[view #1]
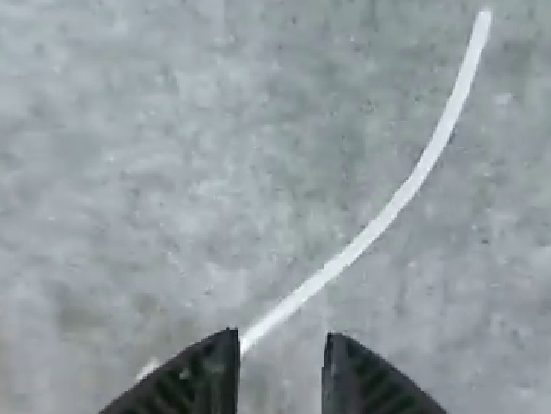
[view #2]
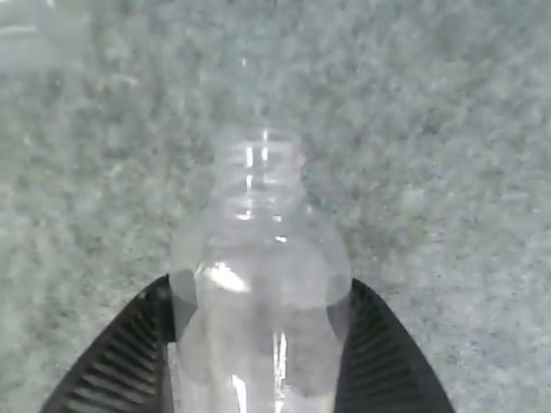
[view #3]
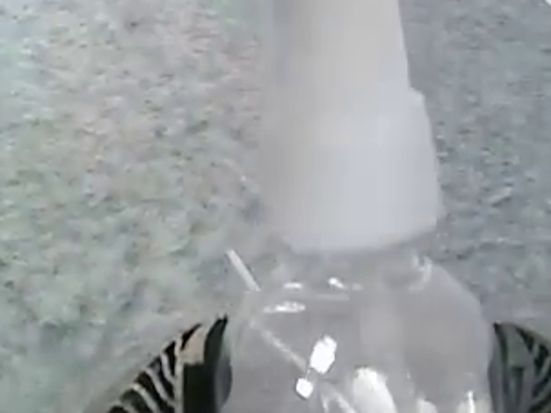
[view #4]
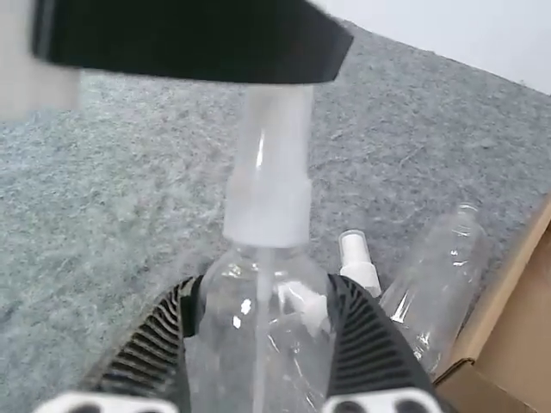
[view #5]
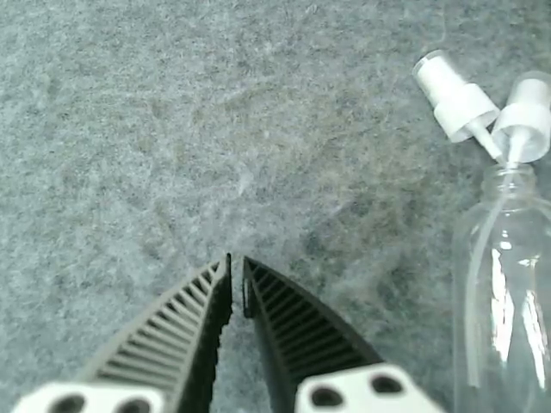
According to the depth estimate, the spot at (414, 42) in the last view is 17.7 cm from the camera.
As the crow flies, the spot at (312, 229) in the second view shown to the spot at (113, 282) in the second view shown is 6.1 cm.
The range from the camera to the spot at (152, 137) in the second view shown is 12.3 cm.
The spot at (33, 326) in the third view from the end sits 29.2 cm from the camera.
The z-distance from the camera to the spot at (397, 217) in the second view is 13.9 cm.
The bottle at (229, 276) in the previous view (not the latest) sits 12.1 cm from the camera.
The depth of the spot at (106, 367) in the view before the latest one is 8.3 cm.
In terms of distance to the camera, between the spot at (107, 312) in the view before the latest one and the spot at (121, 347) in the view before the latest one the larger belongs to the spot at (107, 312) in the view before the latest one.
